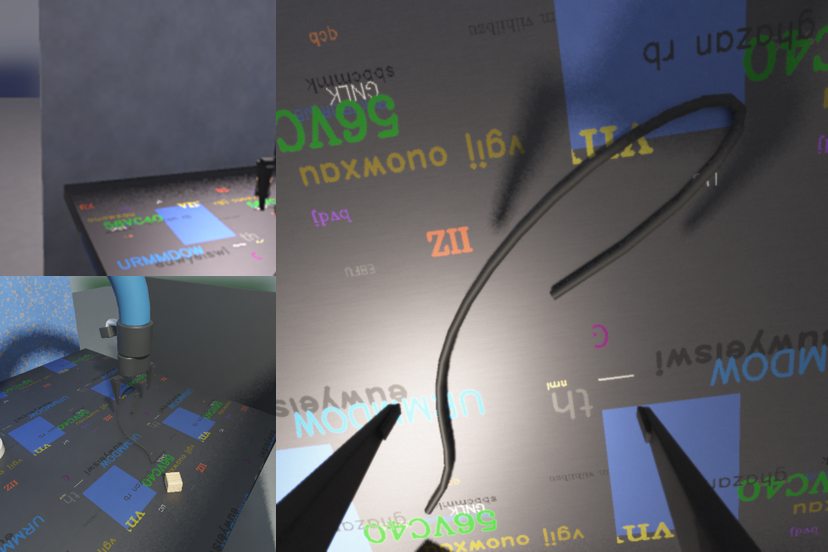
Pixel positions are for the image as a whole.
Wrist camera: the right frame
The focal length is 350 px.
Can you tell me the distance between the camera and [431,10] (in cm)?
15.8

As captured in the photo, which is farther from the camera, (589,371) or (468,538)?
(468,538)

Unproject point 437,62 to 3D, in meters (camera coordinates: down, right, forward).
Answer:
(-0.100, -0.054, 0.164)

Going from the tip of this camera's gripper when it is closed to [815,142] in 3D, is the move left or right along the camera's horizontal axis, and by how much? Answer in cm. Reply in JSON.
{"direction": "right", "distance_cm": 14.5}

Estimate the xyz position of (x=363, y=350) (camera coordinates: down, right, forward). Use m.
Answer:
(0.044, -0.111, 0.207)

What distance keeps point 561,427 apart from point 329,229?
178 mm

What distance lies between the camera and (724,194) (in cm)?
18.3

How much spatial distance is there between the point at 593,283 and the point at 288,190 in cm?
16.7

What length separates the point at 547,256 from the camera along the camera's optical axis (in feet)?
0.63

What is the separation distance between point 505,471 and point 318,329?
14.7 cm

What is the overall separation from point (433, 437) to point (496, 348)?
0.08m

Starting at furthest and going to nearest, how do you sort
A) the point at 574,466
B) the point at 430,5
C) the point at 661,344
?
the point at 574,466, the point at 661,344, the point at 430,5

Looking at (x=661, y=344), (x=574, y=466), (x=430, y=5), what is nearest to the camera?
(x=430, y=5)

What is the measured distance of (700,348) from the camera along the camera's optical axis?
0.21 m

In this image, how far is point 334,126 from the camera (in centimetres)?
17.2

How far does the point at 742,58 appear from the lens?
0.541 ft

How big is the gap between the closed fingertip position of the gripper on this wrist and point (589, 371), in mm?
84

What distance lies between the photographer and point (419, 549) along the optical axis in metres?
0.25

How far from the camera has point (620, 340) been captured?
20.6 cm

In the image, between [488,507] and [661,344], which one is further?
[488,507]

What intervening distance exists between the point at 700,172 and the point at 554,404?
6.21 inches

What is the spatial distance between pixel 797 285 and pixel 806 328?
0.03 metres

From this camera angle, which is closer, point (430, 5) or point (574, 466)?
point (430, 5)

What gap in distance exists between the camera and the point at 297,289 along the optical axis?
196 millimetres

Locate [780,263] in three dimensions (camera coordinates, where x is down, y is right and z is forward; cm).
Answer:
(-0.7, 12.6, 19.4)

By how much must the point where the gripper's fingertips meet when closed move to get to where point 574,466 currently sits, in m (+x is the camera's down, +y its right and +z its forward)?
(0.075, 0.027, 0.096)

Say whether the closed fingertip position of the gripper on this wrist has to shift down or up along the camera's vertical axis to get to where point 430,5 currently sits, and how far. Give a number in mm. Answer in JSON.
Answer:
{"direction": "up", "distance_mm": 174}
